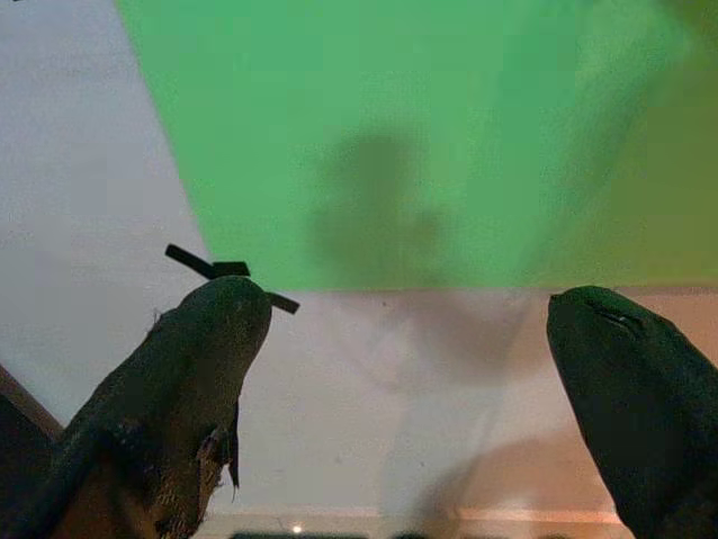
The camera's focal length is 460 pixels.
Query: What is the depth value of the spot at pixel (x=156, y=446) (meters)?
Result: 0.062
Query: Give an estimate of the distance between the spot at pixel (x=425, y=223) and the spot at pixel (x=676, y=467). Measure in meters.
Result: 0.305
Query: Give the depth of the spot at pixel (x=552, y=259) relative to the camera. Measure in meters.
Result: 0.380
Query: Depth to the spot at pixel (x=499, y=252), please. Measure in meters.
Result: 0.378
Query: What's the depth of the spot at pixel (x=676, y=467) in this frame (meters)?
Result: 0.063
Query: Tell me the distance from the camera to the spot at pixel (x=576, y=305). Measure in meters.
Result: 0.091
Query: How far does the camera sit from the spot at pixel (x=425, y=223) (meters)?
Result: 0.361
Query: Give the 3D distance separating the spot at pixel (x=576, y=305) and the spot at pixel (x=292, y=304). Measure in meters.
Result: 0.357
